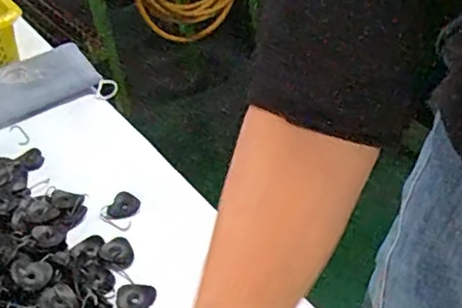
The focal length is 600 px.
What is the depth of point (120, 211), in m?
0.631
